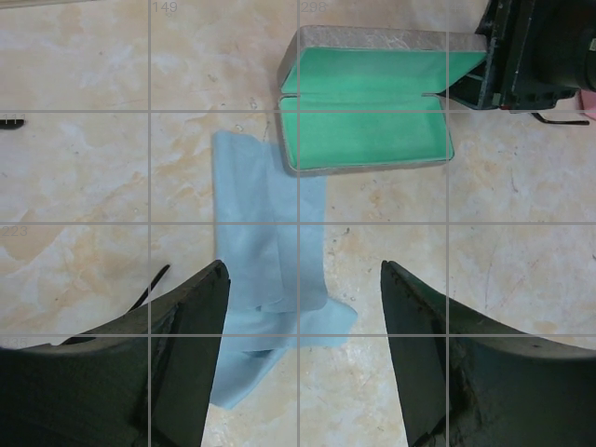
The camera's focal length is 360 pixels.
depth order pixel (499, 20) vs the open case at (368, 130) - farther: The open case at (368, 130)
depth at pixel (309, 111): 31.2 centimeters
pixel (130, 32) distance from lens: 28.1 centimeters
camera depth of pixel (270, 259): 27.9 centimeters
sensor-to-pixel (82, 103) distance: 26.1 centimeters
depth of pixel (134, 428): 7.2 centimeters
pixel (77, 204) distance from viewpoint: 24.8 centimeters
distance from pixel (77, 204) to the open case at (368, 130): 23.9 centimeters
